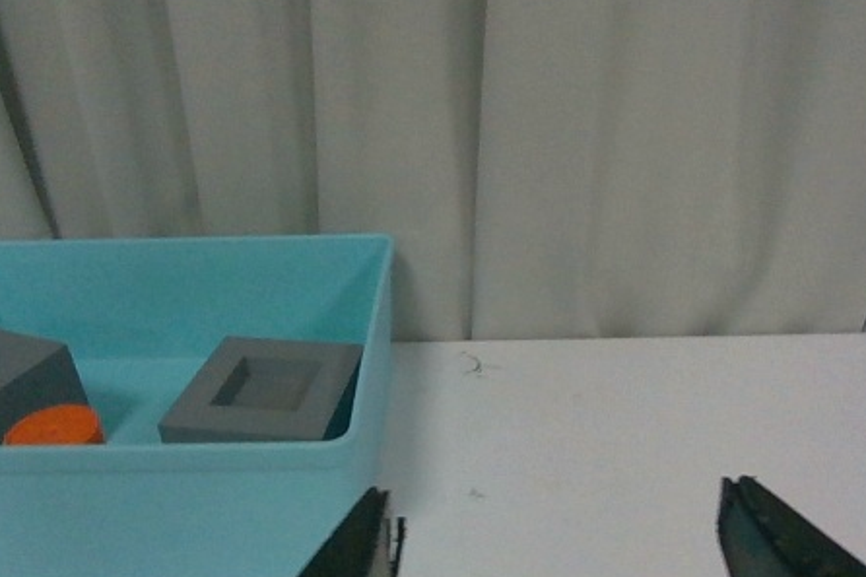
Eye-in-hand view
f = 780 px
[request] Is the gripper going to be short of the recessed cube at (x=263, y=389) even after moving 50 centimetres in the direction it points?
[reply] no
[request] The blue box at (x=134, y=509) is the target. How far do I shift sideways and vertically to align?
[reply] The offset is 17.0 centimetres to the left and 20.0 centimetres down.
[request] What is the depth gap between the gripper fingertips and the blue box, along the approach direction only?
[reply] 20.8 centimetres or so.
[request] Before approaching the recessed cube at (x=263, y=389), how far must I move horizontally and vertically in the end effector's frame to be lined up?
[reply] To center the recessed cube at (x=263, y=389) on the tool axis, the gripper moves 12.5 centimetres to the left and 18.9 centimetres down.
